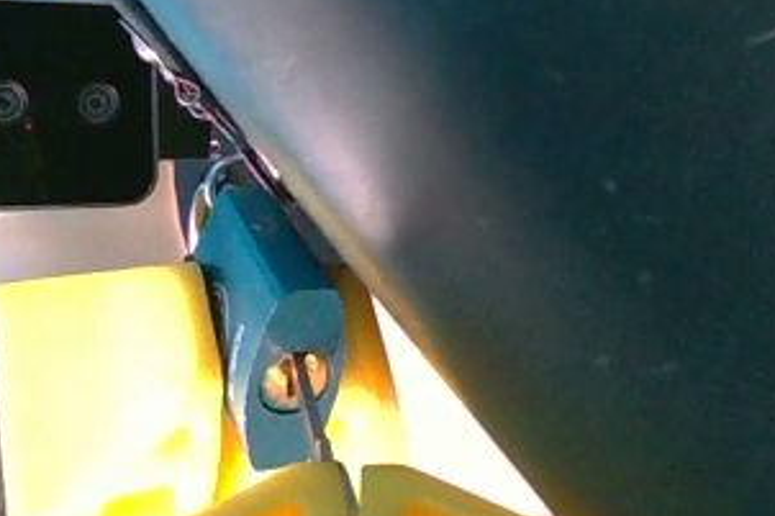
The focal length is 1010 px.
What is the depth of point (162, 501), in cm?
12.2
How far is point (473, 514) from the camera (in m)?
0.08
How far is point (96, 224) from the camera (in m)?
0.20
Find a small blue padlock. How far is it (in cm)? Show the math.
Position in the image: (278, 306)
Endpoints: (223, 333), (343, 308)
Span in the image = √((343 − 223)² + (333 − 308)²) = 123 px
True span ≈ 1.5 cm
Depth = focal length × true span ÷ span in the image = 1010 × 1.5 ÷ 123 = 12.3 cm
